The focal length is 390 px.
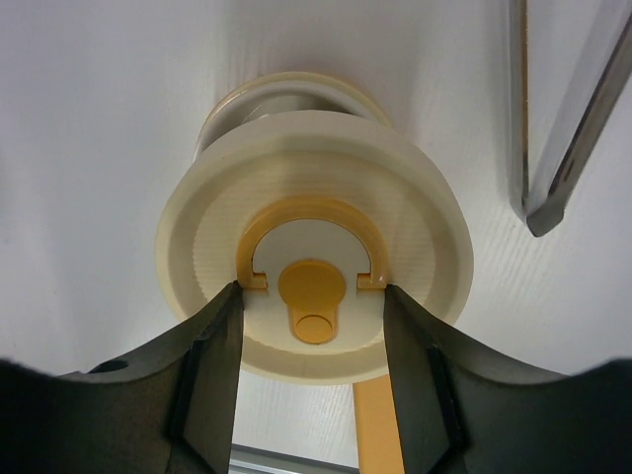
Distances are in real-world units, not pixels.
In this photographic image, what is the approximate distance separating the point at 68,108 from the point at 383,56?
199 millimetres

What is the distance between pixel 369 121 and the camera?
0.123 meters

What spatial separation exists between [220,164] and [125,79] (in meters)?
0.160

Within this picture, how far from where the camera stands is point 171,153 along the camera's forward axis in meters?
0.252

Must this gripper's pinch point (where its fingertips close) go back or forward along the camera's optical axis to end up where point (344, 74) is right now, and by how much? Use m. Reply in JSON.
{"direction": "forward", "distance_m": 0.070}

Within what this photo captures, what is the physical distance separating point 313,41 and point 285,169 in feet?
0.415

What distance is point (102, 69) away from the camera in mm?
231

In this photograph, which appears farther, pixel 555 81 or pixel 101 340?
pixel 101 340

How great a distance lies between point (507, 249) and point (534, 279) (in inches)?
1.30

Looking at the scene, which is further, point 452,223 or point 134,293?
point 134,293

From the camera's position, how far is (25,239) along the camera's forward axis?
29.6 centimetres

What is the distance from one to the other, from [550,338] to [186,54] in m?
0.317

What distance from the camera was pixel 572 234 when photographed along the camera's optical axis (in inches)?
9.83

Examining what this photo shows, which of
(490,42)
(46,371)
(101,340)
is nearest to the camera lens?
(490,42)

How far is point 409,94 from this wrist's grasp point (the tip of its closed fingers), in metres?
0.136

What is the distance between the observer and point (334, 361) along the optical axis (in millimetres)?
166

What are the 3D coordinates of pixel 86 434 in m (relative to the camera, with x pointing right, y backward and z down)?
(-0.031, -0.050, 0.025)

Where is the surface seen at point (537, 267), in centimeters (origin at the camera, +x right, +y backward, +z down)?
(14.9, -26.3, 1.8)

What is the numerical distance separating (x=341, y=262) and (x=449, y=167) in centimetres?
13.6

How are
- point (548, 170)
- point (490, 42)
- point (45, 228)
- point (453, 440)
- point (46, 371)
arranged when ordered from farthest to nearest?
point (46, 371) > point (45, 228) > point (548, 170) > point (490, 42) > point (453, 440)

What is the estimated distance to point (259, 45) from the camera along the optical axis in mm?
217

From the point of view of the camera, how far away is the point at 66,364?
36.0cm

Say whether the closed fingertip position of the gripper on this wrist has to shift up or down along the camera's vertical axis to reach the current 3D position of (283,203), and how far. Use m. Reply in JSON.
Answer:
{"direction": "up", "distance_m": 0.032}

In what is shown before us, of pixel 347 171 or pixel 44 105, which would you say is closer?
pixel 347 171

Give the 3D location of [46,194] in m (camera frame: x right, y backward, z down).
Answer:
(-0.197, -0.275, -0.034)

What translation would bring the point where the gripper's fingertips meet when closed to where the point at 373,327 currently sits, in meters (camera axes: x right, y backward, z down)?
(0.023, -0.005, 0.015)

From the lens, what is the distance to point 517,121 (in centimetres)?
22.1
